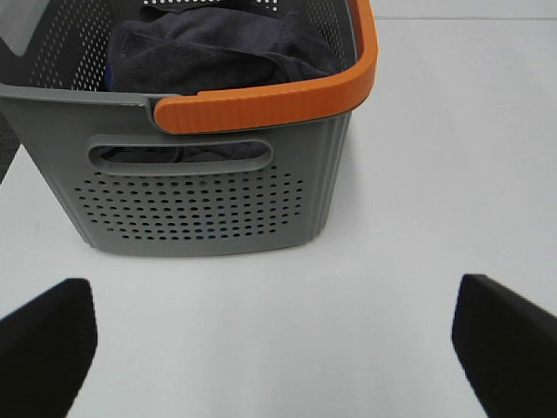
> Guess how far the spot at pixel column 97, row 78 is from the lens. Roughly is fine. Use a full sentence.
Relative to the camera, the spot at pixel column 97, row 78 sits at a depth of 500mm.
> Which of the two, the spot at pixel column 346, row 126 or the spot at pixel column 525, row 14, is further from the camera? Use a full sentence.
Of the spot at pixel column 346, row 126 and the spot at pixel column 525, row 14, the one farther from the camera is the spot at pixel column 525, row 14.
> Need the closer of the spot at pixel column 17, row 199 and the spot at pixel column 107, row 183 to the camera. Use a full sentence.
Looking at the spot at pixel column 17, row 199 and the spot at pixel column 107, row 183, the camera sits closer to the spot at pixel column 107, row 183.
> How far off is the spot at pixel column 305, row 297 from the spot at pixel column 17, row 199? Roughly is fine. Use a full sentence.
Going straight from the spot at pixel column 17, row 199 to the spot at pixel column 305, row 297 covers 300mm.
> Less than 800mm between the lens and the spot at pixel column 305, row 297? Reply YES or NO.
YES
